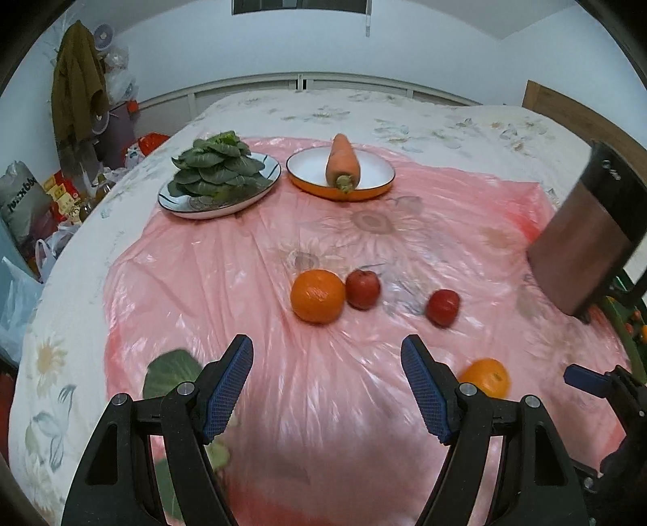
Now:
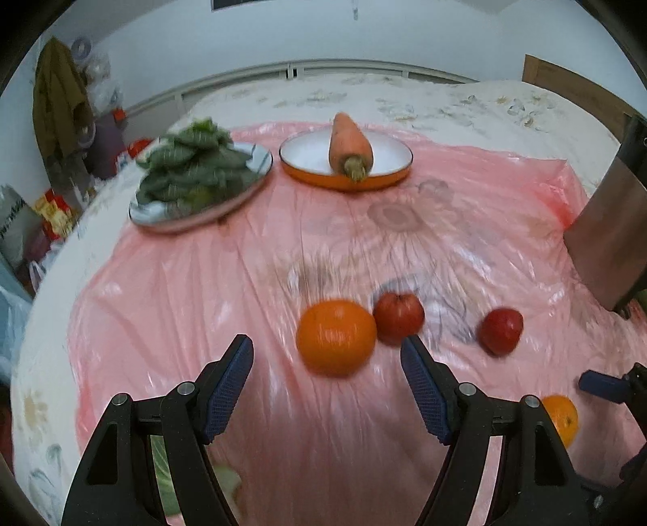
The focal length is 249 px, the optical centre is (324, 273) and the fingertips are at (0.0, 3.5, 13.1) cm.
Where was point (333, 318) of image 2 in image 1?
[317, 281]
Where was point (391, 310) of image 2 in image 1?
[356, 281]
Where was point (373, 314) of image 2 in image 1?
[345, 284]
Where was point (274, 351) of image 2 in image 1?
[275, 304]
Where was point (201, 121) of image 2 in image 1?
[227, 133]
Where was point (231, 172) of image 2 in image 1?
[248, 177]
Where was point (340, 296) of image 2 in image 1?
[323, 269]
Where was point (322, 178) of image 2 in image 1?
[318, 188]
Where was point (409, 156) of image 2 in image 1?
[392, 175]
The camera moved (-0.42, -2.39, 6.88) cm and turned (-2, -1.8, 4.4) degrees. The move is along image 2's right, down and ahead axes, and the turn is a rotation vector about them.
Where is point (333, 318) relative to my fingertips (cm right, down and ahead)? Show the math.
Same point in image 1: (317, 281)
Lens distortion: small
Without the rotation = (317, 281) rotated by (2, 1.8, -4.4) degrees = (325, 273)
Disparity in y = 273 - 318 = -45 px
Pixels from centre = 273 - 273 = 0 px
Depth = (focal length × move down - pixels from centre × move ahead) / disparity = (249 × (-2.39) - 0 × 6.88) / (-45) = (-595.11 - 0) / (-45) = -595.11 / (-45) = 13.2 cm
Right of the camera = (x - centre x) × depth / focal length = (333 - 324) × 13.2 / 249 = 0.5 cm
Down from the camera = (y - centre y) × depth / focal length = (318 - 273) × 13.2 / 249 = 2.4 cm
From the fingertips = (right, down, depth) - fingertips = (0.5, 2.4, 13.2) - (0.0, 3.5, 13.1) = (0.5, -1.1, 0.1) cm
Would the fingertips close on that exact spot? yes
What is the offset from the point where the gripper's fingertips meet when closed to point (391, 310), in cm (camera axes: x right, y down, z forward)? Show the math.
Same point in image 1: (356, 281)
Lens distortion: small
Without the rotation = (356, 281) rotated by (2, 1.8, -4.4) degrees = (364, 270)
Disparity in y = 270 - 310 = -40 px
Pixels from centre = 270 - 273 = -3 px
Depth = (focal length × move down - pixels from centre × move ahead) / disparity = (249 × (-2.39) - (-3) × 6.88) / (-40) = (-595.11 - (-20.64)) / (-40) = -574.47 / (-40) = 14.4 cm
Right of the camera ≈ 4.0 cm
Down from the camera ≈ 2.2 cm
From the fingertips = (right, down, depth) - fingertips = (4.0, 2.2, 14.4) - (0.0, 3.5, 13.1) = (4.0, -1.3, 1.3) cm
Would the fingertips close on that exact spot? maybe
